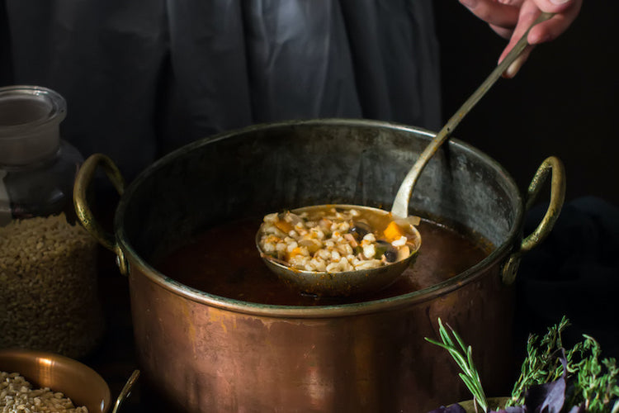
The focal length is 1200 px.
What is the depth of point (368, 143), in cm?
88.0
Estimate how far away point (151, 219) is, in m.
0.83
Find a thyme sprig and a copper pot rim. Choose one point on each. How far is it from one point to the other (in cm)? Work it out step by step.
Thyme sprig: pixel (543, 362), depth: about 67.1 cm
Copper pot rim: pixel (318, 310), depth: about 65.8 cm
Offset in the image plane: about 12.9 cm
Depth offset = 67.1 - 65.8 = 1.3 cm
Total distance = sqrt(offset in the image plane^2 + depth offset^2) = sqrt(12.9^2 + 1.3^2) = 13.0 cm
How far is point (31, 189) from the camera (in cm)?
81.3
